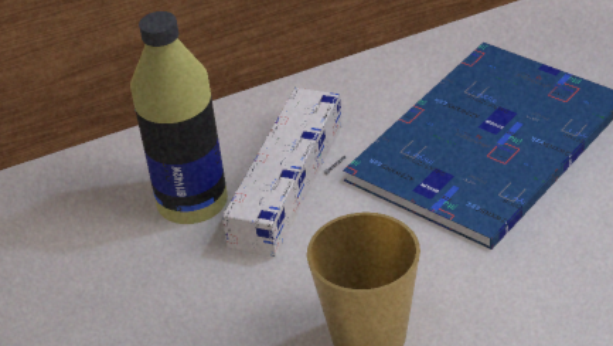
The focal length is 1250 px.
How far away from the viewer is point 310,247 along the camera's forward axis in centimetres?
92.5

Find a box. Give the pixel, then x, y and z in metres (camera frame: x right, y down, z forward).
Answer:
[282,172], at (-0.021, -0.001, 1.076)

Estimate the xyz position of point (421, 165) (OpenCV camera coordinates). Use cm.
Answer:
(10.1, -0.7, 110.6)

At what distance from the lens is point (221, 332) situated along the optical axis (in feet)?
3.26

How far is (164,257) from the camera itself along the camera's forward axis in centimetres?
106.3

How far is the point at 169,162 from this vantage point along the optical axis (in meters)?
1.05

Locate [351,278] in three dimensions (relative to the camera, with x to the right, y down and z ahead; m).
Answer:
(0.035, 0.083, 0.979)

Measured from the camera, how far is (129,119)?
1477 mm

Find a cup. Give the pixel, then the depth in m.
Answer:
(365, 265), 0.974 m

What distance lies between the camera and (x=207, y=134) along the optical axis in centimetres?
104.3

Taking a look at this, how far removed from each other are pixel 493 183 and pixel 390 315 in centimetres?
21.4

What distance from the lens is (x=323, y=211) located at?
1.09 m

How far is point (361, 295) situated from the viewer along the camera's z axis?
890 mm
